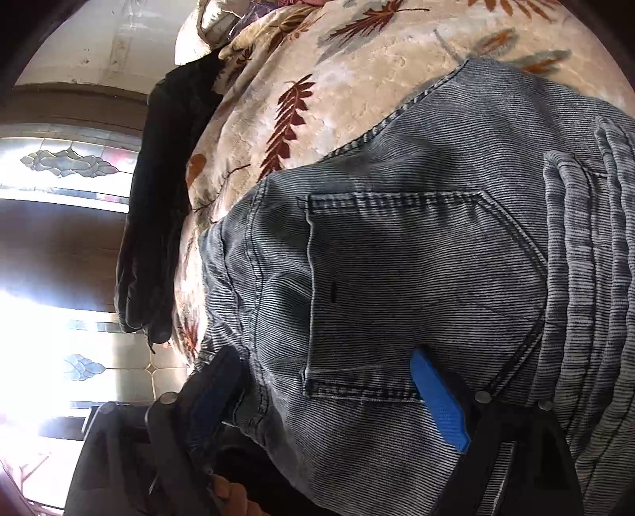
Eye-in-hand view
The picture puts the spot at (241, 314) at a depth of six inches.
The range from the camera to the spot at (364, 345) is four inches.
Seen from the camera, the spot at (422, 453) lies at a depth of three inches.
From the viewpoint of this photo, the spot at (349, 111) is six inches away.
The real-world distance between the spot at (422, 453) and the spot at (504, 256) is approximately four inches.
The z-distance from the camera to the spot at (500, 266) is three inches.
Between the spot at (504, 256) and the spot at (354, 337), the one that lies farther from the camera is the spot at (354, 337).
